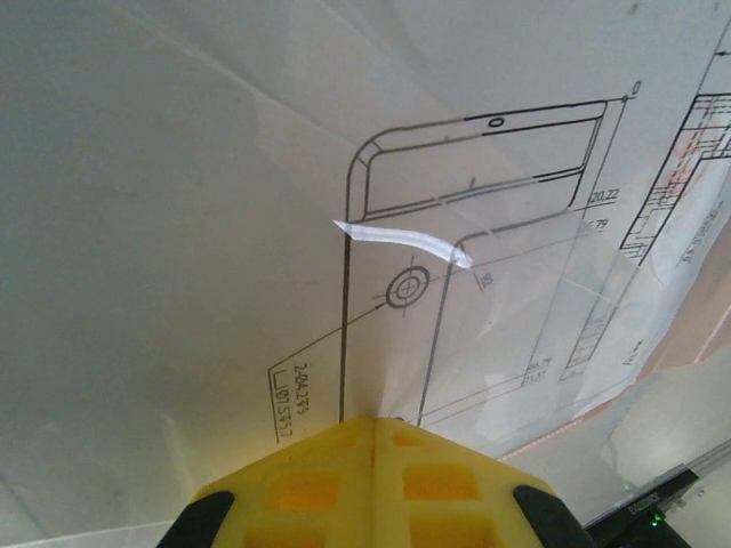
depth at the spot at 645,93 = 7 cm
Euclidean distance the spot at 219,219 to the spot at 167,409 = 3 cm
dist the spot at 579,23 to the spot at 360,500 = 7 cm
the spot at 169,363 depth (from camera) = 6 cm
the spot at 219,219 depth value = 5 cm
camera range to the spot at 360,500 = 6 cm
